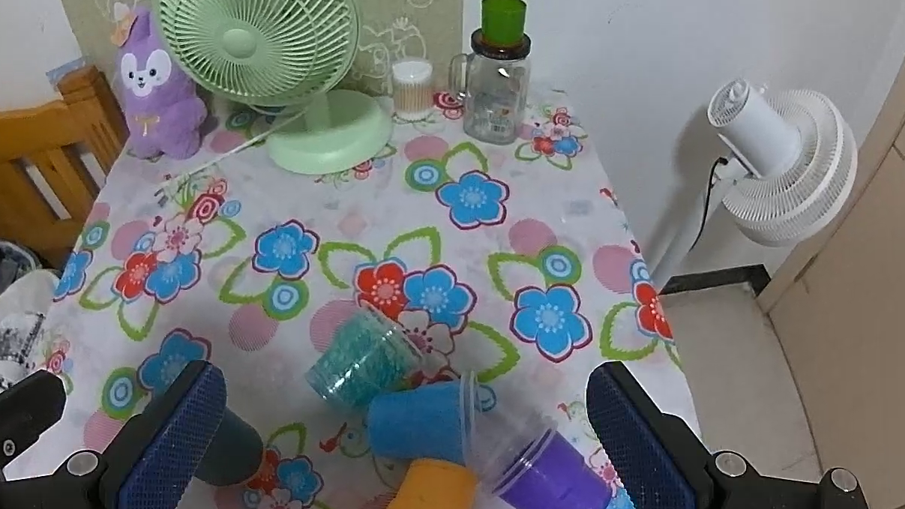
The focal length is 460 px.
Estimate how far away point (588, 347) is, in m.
0.406
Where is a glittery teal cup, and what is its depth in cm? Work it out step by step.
Pixel: (361, 360)
Endpoints: (322, 397), (400, 327)
Size in the image = √((400 − 322)² + (397 − 327)²) = 105 px
True size ≈ 8.4 cm
Distance from the camera = focal length × true size / size in the image = 460 × 8.4 / 105 = 36.8 cm
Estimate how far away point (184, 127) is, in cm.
59.2
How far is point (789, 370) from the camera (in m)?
1.031
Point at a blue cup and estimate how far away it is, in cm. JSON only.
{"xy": [422, 420], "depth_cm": 31.6}
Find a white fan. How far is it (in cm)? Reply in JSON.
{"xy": [777, 167], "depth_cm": 55.9}
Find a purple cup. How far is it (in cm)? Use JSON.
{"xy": [548, 480], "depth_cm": 27.3}
